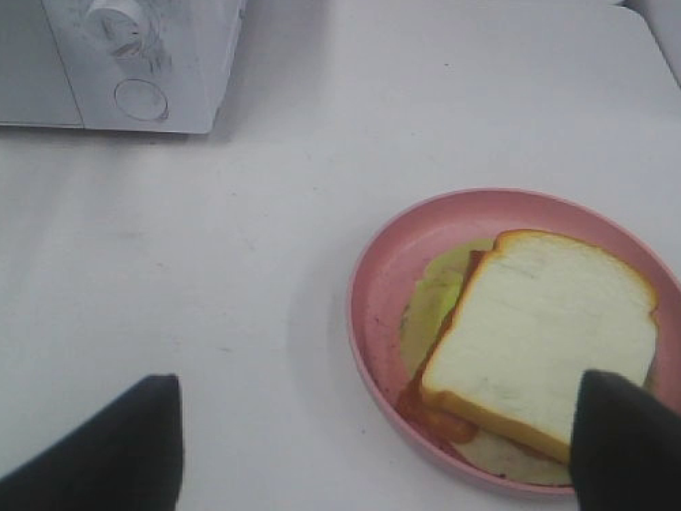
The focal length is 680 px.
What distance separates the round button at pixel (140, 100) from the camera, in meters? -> 0.486 m
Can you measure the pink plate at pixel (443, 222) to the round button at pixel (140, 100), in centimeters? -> 23.1 cm
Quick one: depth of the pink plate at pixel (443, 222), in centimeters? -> 46.0 cm
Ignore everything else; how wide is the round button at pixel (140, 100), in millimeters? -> 35 mm
